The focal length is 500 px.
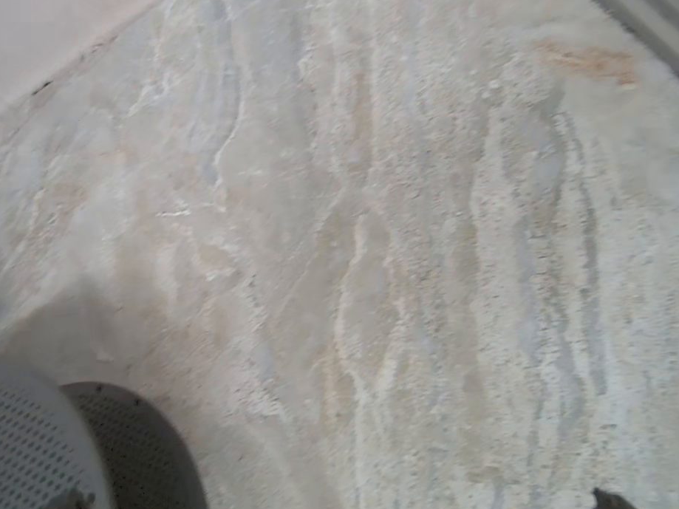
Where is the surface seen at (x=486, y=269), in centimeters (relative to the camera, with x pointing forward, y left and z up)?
(24.8, -7.3, -0.7)

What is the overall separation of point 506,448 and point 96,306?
25.6cm

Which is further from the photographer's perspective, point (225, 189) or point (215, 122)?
point (215, 122)

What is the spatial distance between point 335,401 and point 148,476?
0.354 feet

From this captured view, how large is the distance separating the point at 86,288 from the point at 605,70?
335 millimetres

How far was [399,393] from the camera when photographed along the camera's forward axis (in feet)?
0.794

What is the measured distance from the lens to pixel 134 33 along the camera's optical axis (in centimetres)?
40.9

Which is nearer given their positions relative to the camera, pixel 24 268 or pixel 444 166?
pixel 444 166

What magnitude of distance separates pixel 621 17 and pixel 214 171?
0.259 meters

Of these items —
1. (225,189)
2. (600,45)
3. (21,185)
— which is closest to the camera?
(600,45)

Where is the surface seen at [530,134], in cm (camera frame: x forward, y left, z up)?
(26.4, -10.1, 5.9)

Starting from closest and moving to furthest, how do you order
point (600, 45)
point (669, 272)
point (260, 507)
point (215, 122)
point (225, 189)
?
point (669, 272)
point (260, 507)
point (600, 45)
point (225, 189)
point (215, 122)

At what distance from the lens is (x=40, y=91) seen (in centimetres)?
42.4

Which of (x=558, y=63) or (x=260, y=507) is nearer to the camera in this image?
(x=260, y=507)

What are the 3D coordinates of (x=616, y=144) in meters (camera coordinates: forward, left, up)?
(0.247, -0.138, 0.051)

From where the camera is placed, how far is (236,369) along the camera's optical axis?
0.900ft

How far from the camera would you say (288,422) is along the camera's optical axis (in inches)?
10.04

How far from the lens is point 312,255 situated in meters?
0.282

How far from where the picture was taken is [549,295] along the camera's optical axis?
9.23 inches

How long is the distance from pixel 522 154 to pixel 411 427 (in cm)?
14.2

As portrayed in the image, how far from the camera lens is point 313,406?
25.3cm

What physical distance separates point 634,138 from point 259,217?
206 mm

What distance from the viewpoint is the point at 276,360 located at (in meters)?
0.268
